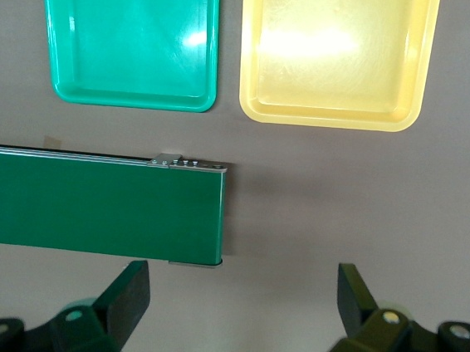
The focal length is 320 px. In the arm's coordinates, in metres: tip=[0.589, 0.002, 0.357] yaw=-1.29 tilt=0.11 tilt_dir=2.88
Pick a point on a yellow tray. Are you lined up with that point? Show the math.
Yellow tray: at (340, 24)
Spot straight below the gripper: (271, 144)
Error right in the image ~ 0.105 m
Error up in the image ~ 0.179 m
Image right, in the arm's axes = (cos(yaw), sin(yaw)) = (cos(-1.29), sin(-1.29)) = (0.277, -0.961)
Image up, in the arm's axes = (-sin(yaw), cos(yaw)) = (0.961, 0.277)
Move = error right * image right + error up * image up = 0.105 * (0.277, -0.961) + 0.179 * (0.961, 0.277) = (0.201, -0.051) m
Goal = tip + move = (0.589, 0.002) + (0.201, -0.051) = (0.790, -0.049) m
Length of the move = sqrt(0.201**2 + (-0.051)**2) = 0.207 m
Lined up (within 0.02 m)? 0.207 >= 0.02, so no
